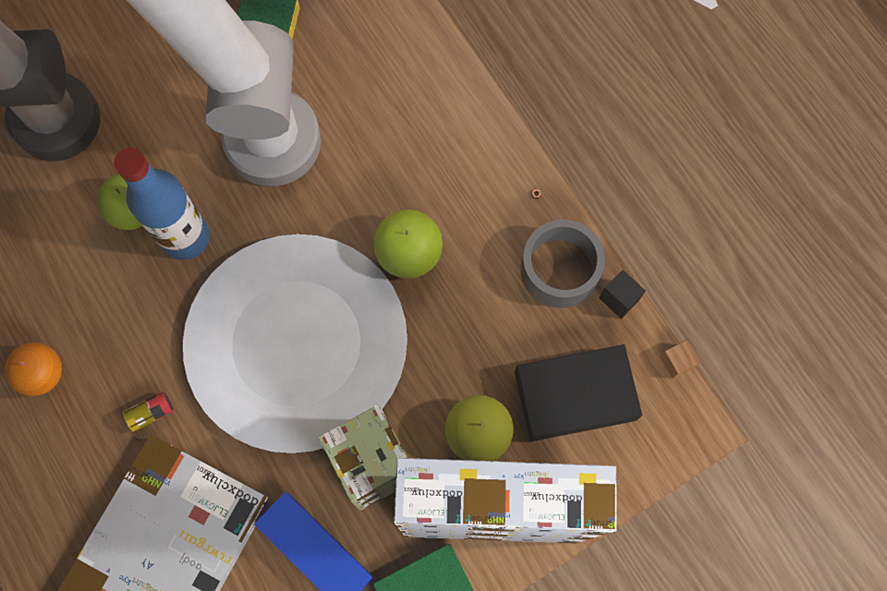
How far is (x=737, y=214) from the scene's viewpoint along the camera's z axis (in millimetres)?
2177

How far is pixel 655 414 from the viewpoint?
1206 millimetres

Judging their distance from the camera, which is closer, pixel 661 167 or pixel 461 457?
pixel 461 457

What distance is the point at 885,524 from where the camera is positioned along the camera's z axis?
2.011 meters

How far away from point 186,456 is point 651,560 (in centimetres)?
111.4

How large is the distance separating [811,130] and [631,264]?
0.494m

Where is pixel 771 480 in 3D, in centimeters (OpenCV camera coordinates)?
(63.3, 35.8, 203.3)

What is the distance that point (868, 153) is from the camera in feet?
7.261

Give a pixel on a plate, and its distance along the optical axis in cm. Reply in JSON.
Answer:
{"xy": [293, 341], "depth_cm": 122.4}

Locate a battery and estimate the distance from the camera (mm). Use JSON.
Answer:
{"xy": [148, 411], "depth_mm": 1180}

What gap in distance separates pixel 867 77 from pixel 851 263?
42.6cm

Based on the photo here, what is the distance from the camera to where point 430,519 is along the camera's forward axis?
893mm

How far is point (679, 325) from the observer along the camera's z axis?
211.4cm

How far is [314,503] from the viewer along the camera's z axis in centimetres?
117.9

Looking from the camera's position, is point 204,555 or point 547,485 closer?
point 547,485

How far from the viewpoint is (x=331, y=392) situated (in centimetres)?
120.8

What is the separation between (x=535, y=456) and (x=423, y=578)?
0.186 metres

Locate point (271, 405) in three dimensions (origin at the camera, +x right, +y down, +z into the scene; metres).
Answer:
(-0.197, 0.126, 1.202)

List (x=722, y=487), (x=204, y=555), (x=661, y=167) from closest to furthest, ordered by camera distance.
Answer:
(x=204, y=555) < (x=722, y=487) < (x=661, y=167)
